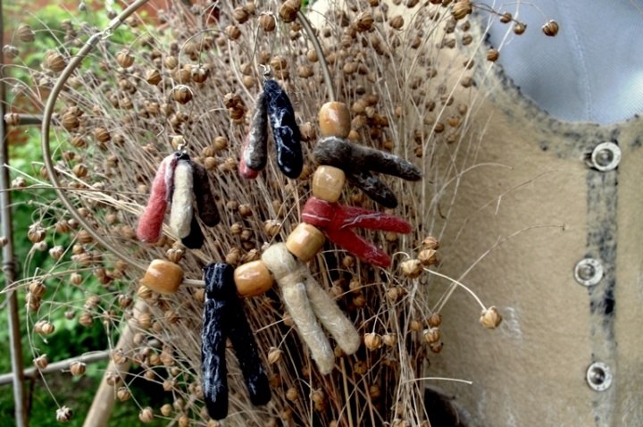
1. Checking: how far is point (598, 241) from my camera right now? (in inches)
18.4 inches
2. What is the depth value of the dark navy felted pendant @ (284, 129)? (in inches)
15.2 inches
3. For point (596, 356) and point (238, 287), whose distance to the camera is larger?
point (596, 356)
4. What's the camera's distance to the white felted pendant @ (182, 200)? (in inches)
15.2 inches
